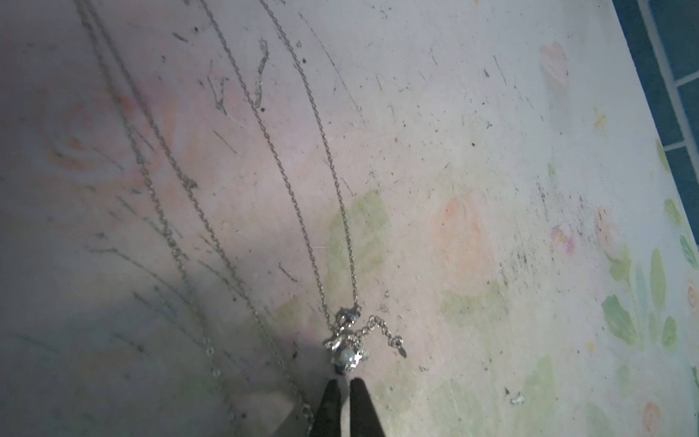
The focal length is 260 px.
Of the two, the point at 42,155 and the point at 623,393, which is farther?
the point at 623,393

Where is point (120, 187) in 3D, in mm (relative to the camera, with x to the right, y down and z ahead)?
(-69, -9, 77)

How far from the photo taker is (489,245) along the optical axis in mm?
142

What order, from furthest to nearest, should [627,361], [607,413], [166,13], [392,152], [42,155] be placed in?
[627,361], [607,413], [392,152], [166,13], [42,155]

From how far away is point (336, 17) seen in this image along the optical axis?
0.121m

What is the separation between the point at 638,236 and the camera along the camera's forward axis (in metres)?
0.223

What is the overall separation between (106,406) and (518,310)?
0.594 ft

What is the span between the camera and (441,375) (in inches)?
4.55

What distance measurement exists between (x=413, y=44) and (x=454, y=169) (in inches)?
2.53

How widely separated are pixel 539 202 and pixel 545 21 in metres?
0.133

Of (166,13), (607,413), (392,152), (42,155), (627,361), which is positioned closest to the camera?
(42,155)

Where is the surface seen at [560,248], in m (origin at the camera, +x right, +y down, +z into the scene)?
(0.139, 0.019, 0.171)

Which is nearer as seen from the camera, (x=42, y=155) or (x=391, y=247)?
(x=42, y=155)

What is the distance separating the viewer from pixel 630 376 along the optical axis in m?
0.187

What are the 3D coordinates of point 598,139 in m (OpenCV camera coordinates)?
(0.199, -0.058, 0.215)

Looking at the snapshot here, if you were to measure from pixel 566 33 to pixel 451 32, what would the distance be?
13.2 cm

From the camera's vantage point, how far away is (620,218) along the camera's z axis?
21.4 centimetres

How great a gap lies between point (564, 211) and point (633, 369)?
130 mm

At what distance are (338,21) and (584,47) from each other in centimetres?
22.9

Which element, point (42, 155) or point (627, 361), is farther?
point (627, 361)

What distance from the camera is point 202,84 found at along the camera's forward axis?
9.2 centimetres

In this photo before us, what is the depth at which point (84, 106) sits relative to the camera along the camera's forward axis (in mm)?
77

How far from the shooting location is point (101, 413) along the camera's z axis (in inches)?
2.59
